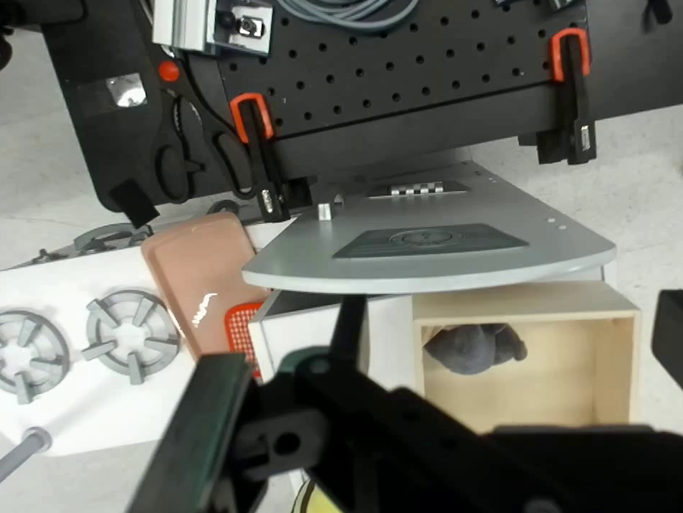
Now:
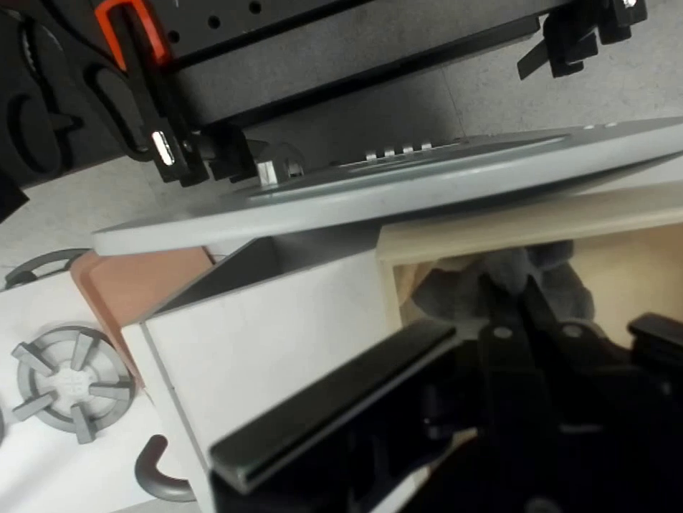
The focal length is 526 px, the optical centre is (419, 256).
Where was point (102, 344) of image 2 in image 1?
[158, 307]
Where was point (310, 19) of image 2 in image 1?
[373, 118]
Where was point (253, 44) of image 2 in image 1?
[331, 130]
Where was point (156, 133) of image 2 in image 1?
[264, 191]
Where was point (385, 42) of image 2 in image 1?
[422, 140]
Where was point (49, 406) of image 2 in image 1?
[109, 351]
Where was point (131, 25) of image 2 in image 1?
[254, 116]
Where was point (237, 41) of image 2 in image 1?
[320, 127]
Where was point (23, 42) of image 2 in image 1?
[174, 111]
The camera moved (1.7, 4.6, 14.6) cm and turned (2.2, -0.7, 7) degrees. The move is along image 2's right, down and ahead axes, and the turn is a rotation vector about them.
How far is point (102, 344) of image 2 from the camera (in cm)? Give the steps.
In image 1: (158, 307)
Lens distortion: small
Without the rotation = (158, 307) rotated by (-2.2, 0.7, -7) degrees = (174, 358)
Parallax in x = 174 - 102 = 72 px
Pixels from centre = 174 - 419 = -245 px
Depth = (focal length · move right - pixels from centre · move ahead) / parallax = (526 · 1.7 - (-245) · 14.6) / 72 = (894.2 - (-3577)) / 72 = 4471.2 / 72 = 62.1 cm
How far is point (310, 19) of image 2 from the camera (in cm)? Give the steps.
In image 1: (373, 118)
Lens distortion: small
Without the rotation = (373, 118) rotated by (-2.2, 0.7, -7) degrees = (365, 146)
Parallax in y = 146 - 19 = 127 px
Pixels from centre = 146 - 256 = -110 px
Depth = (focal length · move down - pixels from centre · move ahead) / parallax = (526 · 4.6 - (-110) · 14.6) / 127 = (2419.6 - (-1606)) / 127 = 4025.6 / 127 = 31.7 cm
